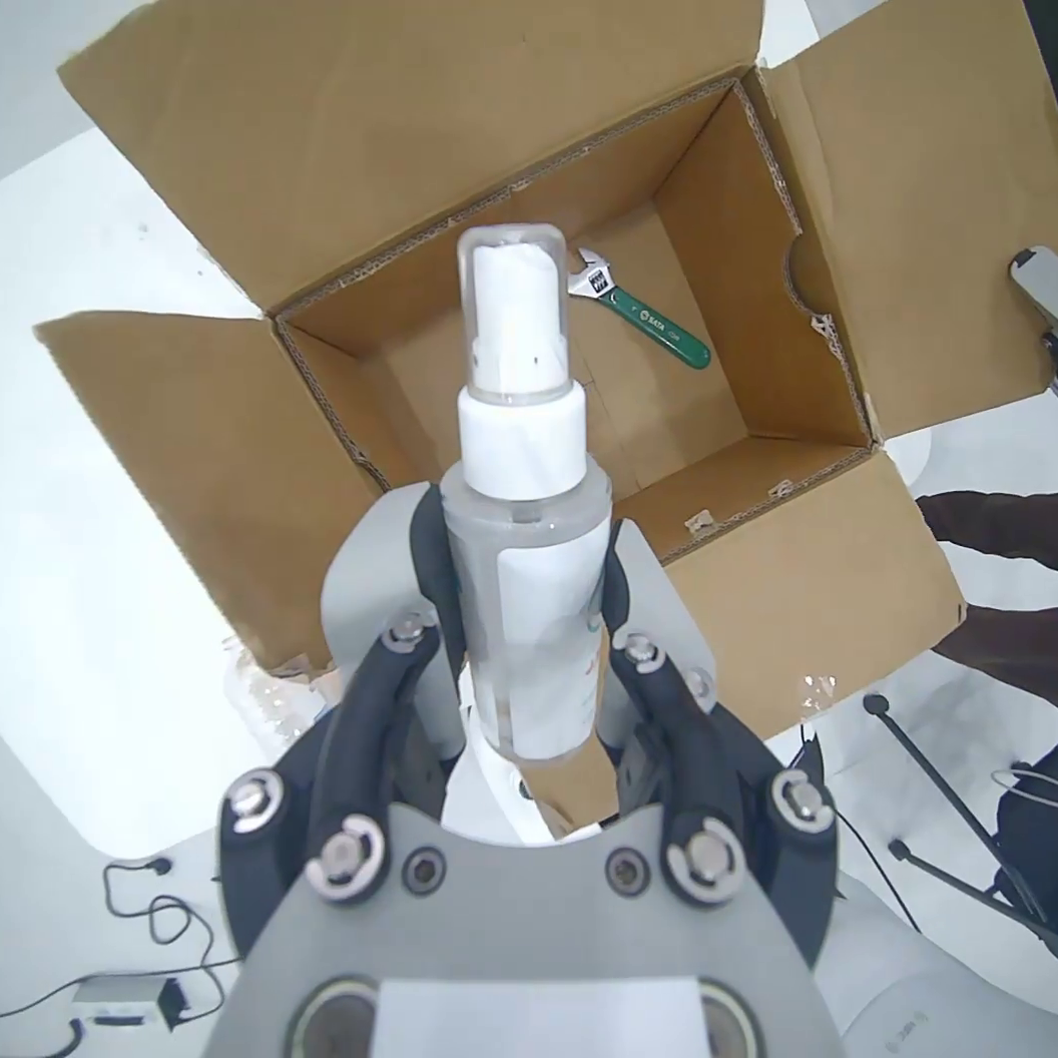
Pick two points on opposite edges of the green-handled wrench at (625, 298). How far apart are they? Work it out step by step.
Real size ≈ 13.5 cm
Edges: (579, 271), (710, 349)
Apparent size = √((710 − 579)² + (349 − 271)²) = 152 px
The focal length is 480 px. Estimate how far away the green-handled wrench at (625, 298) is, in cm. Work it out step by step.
Distance = focal length × real size / apparent size = 480 × 13.5 / 152 = 42.6 cm
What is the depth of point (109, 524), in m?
0.407
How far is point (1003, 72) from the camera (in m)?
0.204
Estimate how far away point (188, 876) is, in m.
1.143
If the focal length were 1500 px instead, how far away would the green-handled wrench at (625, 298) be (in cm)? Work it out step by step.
Distance = focal length × real size / apparent size = 1500 × 13.5 / 152 = 133.2 cm
